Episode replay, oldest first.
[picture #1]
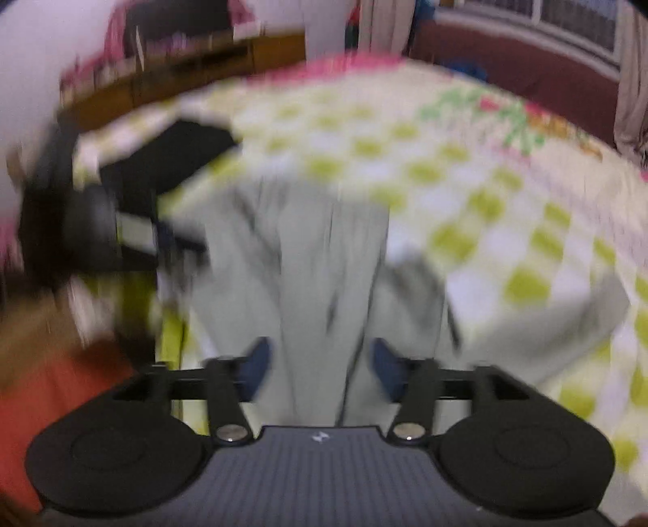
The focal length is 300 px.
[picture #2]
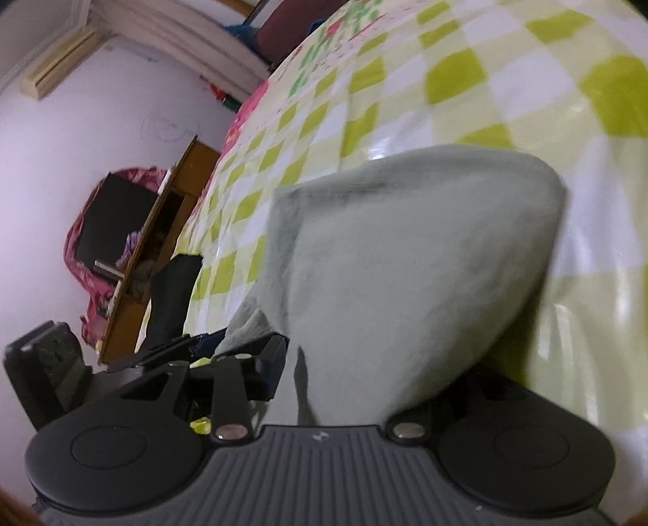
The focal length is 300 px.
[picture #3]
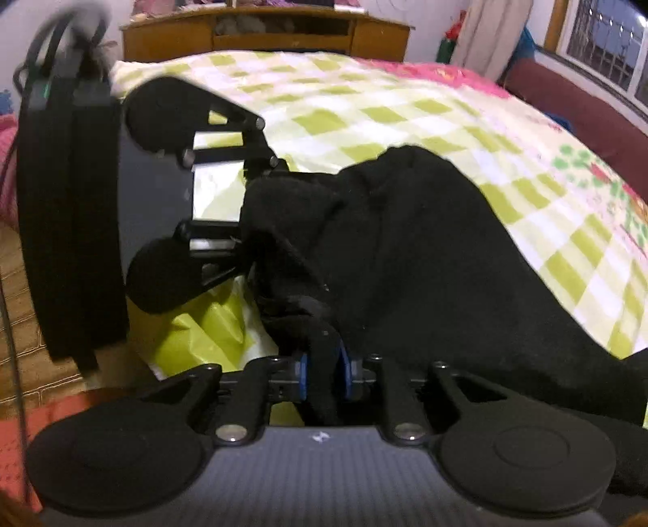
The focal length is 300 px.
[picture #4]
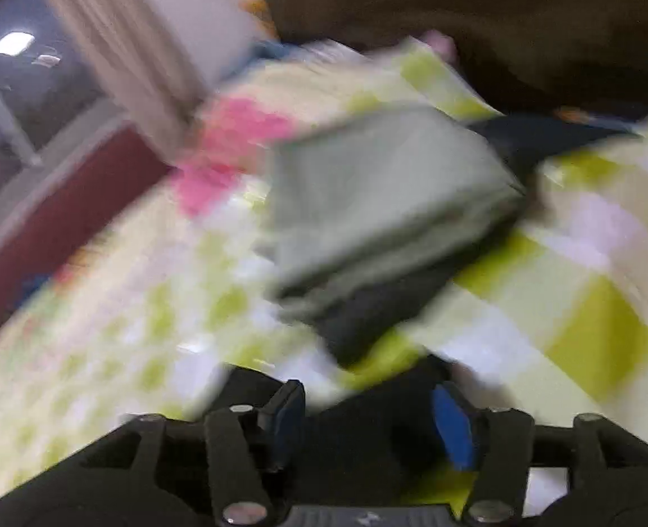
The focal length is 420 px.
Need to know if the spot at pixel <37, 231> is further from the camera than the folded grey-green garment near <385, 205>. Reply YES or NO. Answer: YES
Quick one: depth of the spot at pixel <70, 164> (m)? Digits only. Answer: 2.035
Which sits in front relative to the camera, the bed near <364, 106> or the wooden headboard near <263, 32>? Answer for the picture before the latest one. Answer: bed
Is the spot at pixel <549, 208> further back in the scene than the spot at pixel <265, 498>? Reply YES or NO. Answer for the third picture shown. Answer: YES
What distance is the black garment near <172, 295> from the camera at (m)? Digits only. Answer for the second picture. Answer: 0.512
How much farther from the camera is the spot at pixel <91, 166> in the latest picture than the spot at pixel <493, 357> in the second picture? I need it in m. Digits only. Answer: 1.890
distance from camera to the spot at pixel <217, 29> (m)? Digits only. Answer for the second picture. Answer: 1.670
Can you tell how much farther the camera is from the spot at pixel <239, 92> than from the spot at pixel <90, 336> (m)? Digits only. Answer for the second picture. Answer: 0.773
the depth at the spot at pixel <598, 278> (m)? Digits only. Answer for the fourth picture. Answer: 0.186
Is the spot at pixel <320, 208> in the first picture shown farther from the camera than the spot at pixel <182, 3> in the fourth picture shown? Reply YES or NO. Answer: NO
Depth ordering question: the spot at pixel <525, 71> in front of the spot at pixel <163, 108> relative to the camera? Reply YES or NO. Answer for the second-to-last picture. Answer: NO
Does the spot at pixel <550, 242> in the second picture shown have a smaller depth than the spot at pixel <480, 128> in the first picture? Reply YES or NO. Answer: YES
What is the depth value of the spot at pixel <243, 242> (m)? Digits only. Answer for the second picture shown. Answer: 0.375
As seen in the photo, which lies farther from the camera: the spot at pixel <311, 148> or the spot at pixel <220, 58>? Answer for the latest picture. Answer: spot at pixel <220, 58>
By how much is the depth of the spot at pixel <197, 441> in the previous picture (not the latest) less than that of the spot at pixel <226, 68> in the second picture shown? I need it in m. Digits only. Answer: 1.876
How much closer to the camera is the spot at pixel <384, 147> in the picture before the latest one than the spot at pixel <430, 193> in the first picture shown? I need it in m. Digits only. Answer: 0.083
